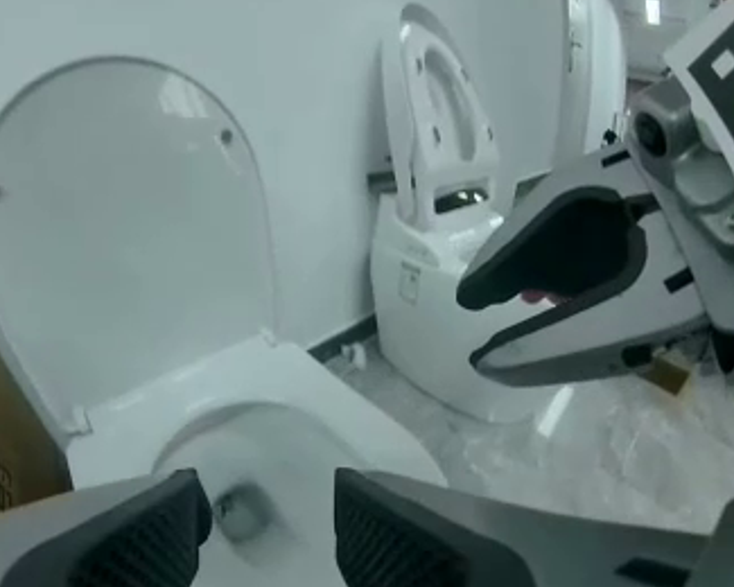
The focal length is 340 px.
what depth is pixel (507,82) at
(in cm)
Roughly 152.9 cm.
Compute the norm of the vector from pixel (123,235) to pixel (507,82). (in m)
It's about 1.816 m.
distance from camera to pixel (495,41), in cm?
About 134.8 cm from the camera.
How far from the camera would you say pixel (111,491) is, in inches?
About 2.8 in.
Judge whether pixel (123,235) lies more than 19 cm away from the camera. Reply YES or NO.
YES.
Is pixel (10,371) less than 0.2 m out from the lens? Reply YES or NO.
NO.
